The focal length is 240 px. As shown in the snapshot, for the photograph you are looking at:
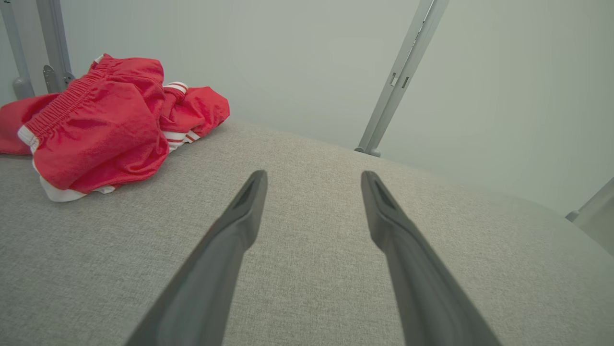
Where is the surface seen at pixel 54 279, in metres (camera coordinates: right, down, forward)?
(-0.188, 0.085, 0.164)

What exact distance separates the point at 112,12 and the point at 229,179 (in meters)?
0.697

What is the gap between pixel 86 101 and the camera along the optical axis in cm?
22.1

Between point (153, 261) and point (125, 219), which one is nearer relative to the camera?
point (153, 261)

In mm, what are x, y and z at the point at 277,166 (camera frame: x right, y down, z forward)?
(-42, 0, 346)

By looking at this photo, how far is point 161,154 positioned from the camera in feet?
0.872

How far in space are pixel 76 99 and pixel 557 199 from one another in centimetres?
146.6

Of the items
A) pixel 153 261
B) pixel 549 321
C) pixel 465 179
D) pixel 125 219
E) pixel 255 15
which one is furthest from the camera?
pixel 465 179

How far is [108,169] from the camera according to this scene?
225 millimetres

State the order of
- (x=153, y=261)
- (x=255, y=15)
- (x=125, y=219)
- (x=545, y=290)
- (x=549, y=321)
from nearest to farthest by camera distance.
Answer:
(x=153, y=261) → (x=125, y=219) → (x=549, y=321) → (x=545, y=290) → (x=255, y=15)

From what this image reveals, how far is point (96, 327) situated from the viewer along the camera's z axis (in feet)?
0.497

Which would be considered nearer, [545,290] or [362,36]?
[545,290]

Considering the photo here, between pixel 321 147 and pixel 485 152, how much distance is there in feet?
2.376

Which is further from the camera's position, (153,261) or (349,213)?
(349,213)

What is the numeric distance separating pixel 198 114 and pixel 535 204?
0.746 m

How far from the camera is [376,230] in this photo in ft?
0.280

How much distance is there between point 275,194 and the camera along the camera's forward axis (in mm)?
293

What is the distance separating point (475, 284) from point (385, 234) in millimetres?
271

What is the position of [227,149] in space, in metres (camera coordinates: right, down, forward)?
(-0.116, -0.025, 0.348)

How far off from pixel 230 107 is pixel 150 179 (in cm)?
54.0

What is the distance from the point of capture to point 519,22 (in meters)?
0.612

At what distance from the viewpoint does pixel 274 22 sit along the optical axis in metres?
0.632

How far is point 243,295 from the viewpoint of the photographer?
192 mm
